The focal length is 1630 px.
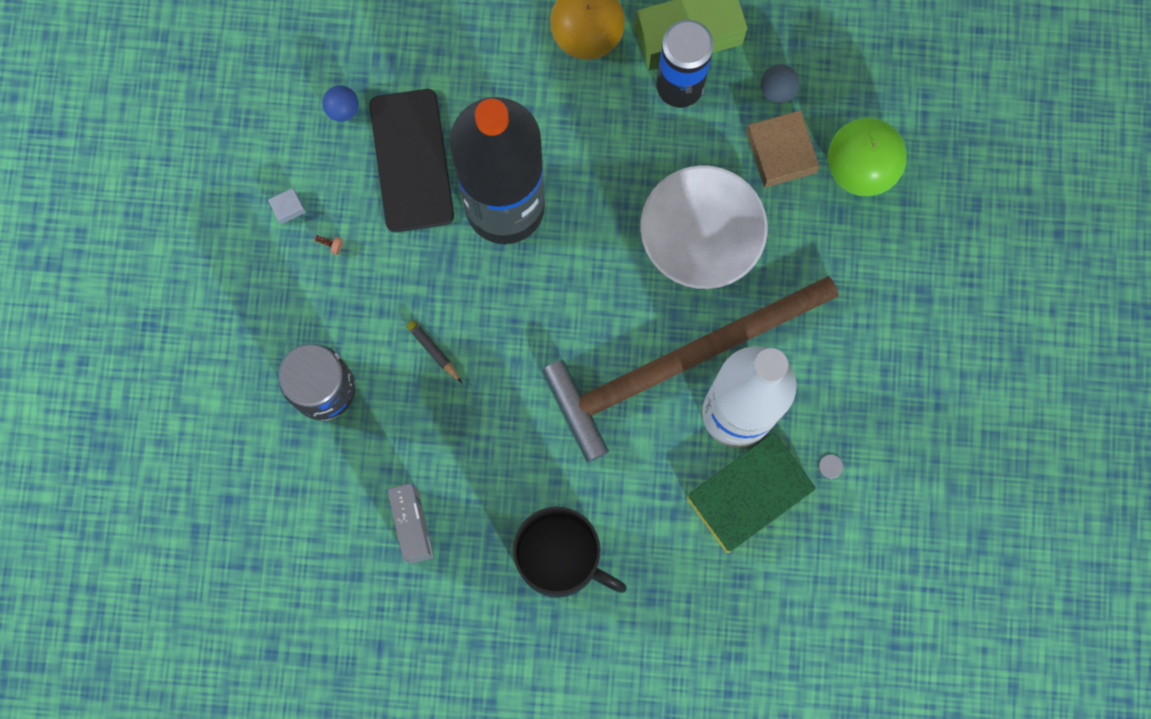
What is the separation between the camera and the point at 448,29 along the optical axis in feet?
5.996

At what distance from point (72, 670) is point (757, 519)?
28.91 inches

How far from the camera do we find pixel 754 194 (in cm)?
176.2

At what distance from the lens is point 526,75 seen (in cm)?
181.8

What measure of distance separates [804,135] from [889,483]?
0.389 m

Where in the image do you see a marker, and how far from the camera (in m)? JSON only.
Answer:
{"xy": [432, 349], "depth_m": 1.751}

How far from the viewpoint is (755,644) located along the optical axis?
5.608 feet

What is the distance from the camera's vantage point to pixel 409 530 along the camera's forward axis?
165.4 cm

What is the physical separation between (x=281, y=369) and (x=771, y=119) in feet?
1.955

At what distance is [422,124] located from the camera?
70.84 inches

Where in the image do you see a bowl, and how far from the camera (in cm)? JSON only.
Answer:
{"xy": [703, 226], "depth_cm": 178.4}

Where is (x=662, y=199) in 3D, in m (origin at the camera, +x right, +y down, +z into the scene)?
(0.095, -0.174, 1.776)

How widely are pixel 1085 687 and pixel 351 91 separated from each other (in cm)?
101.0

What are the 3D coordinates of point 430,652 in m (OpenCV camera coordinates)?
(-0.152, 0.307, 1.707)

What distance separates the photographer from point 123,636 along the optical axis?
67.28 inches

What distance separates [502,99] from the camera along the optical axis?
1560 millimetres

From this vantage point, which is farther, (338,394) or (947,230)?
(947,230)
